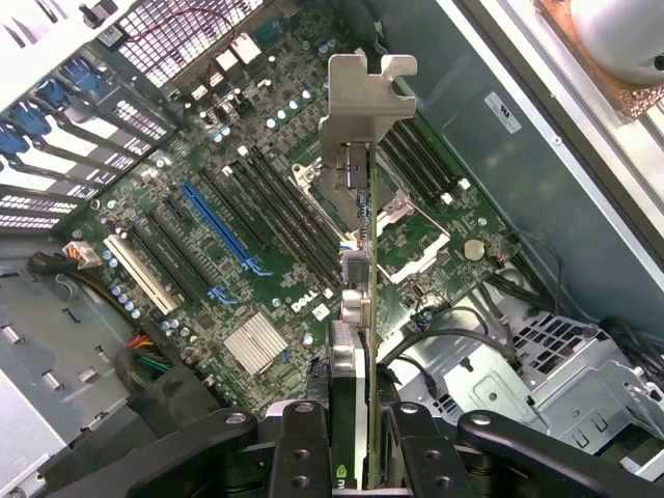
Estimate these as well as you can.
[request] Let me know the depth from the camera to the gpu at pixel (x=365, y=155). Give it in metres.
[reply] Maybe 0.141 m.
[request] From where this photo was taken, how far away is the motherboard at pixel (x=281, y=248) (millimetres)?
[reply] 375 mm or so.
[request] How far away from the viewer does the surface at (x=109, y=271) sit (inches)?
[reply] It's roughly 14.6 in from the lens.
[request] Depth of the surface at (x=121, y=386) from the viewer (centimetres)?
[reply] I'd say 30.6 cm.
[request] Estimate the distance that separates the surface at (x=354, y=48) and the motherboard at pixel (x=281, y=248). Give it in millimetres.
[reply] That's roughly 194 mm.
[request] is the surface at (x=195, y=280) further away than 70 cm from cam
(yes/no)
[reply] no
